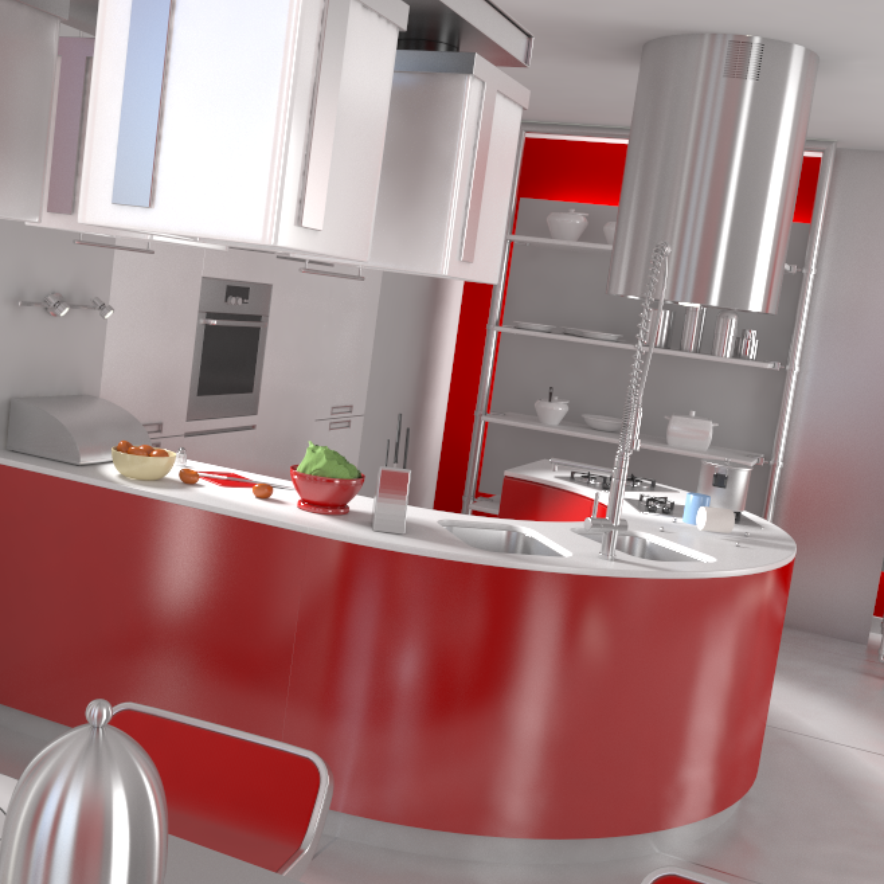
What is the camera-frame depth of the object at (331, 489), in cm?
360.0
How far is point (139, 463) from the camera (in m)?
3.706
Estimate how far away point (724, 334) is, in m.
6.183
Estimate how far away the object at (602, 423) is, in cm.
676.8
